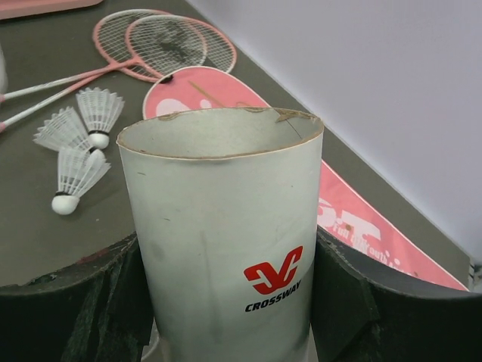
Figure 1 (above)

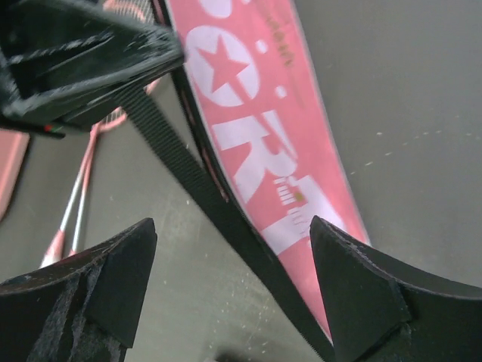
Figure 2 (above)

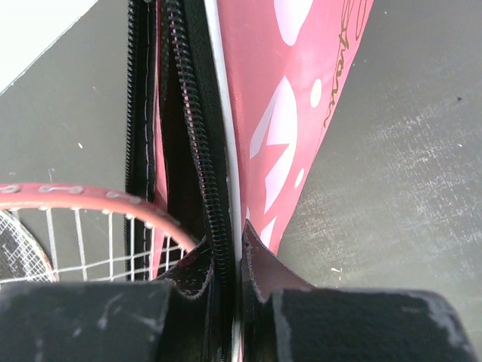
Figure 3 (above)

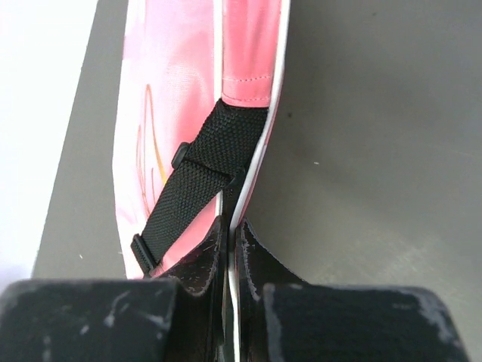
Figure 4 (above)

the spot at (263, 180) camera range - 24.8 cm.
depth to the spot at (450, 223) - 17.6 cm.
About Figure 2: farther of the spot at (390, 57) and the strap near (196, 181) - The spot at (390, 57).
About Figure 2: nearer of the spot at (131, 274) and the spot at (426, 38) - The spot at (131, 274).
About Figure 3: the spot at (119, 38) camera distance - 33.6 cm.
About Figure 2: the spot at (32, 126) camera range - 15.5 cm.
